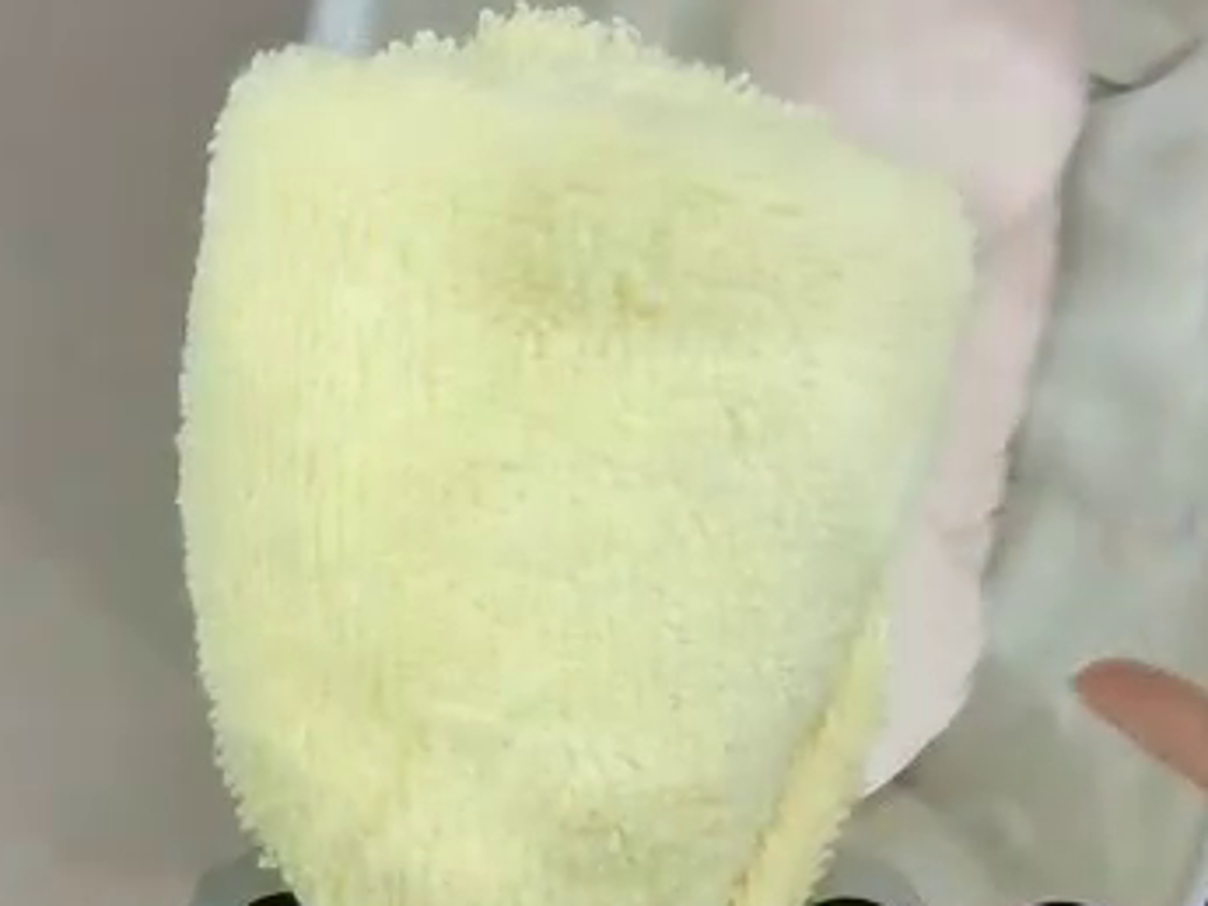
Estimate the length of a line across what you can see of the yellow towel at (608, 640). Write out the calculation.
True size ~ 6.5 cm
Opposite edges: (188, 550), (879, 699)
Size in the image = sqrt((879 - 188)**2 + (699 - 550)**2) = 707 px
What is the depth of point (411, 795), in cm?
10.3
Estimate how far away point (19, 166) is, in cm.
28.7
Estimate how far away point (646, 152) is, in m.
0.098
